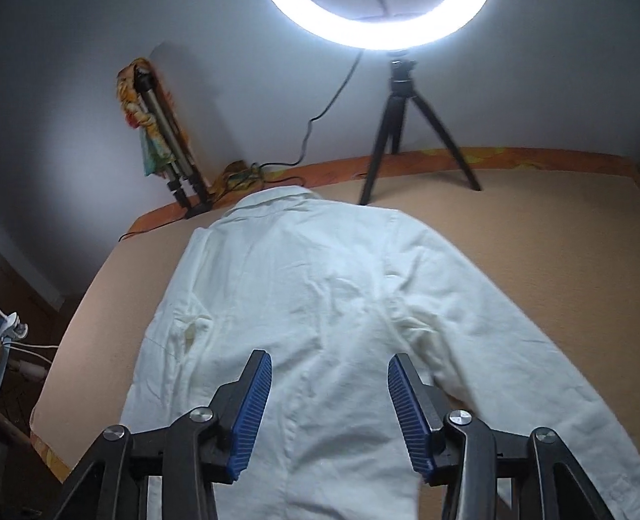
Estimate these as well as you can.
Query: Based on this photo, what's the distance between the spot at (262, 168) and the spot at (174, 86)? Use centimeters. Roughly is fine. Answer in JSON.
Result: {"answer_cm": 24}
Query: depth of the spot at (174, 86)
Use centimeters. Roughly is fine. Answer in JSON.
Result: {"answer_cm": 45}
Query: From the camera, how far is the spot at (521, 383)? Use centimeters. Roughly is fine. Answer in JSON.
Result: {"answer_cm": 17}
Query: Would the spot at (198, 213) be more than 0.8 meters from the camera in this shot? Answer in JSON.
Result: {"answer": false}
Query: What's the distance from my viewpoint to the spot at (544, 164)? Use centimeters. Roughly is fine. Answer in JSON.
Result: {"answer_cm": 38}
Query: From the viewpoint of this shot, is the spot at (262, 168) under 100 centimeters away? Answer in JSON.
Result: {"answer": true}
